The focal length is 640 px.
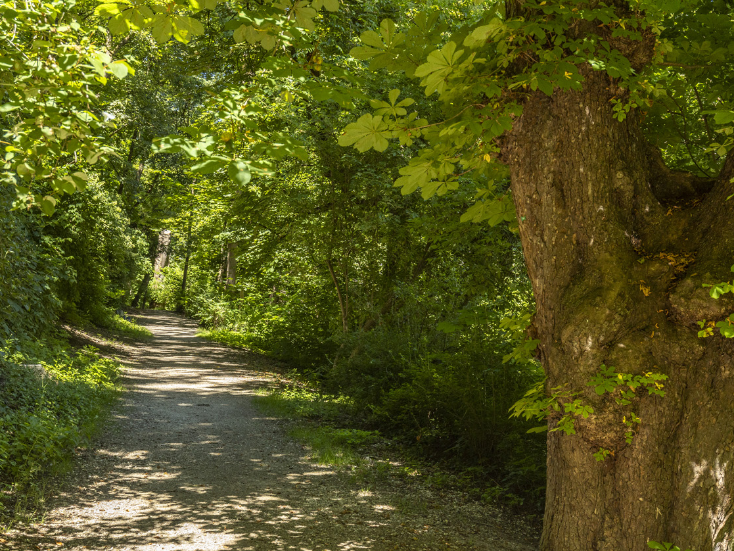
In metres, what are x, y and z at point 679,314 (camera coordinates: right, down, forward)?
(1.86, 0.23, 3.97)

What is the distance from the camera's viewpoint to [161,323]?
27368 mm

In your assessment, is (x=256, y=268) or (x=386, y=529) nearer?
(x=386, y=529)

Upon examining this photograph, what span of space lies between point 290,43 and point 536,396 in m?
2.83

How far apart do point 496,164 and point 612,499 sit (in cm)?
232

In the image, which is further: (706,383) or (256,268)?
(256,268)

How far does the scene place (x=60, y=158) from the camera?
125 inches

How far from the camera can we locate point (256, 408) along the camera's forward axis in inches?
423

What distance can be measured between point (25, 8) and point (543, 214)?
3.17 meters

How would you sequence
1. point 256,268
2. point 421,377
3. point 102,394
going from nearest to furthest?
1. point 421,377
2. point 102,394
3. point 256,268

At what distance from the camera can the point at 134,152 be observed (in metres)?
21.6

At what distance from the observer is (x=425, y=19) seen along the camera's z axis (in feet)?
12.9

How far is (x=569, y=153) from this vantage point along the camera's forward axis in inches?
162

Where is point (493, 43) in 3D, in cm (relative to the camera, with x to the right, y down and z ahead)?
(76, -140, 388)

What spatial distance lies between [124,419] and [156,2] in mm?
7575

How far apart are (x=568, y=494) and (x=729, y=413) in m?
1.11

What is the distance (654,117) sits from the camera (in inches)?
205

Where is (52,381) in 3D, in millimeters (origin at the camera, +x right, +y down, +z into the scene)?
(-4421, 1488, 8845)

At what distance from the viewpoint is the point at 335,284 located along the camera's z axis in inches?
523

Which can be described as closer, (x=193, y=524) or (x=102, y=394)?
(x=193, y=524)

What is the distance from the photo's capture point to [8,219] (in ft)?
22.0

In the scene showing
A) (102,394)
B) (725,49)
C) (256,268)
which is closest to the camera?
(725,49)

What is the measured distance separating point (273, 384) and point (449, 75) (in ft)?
34.2
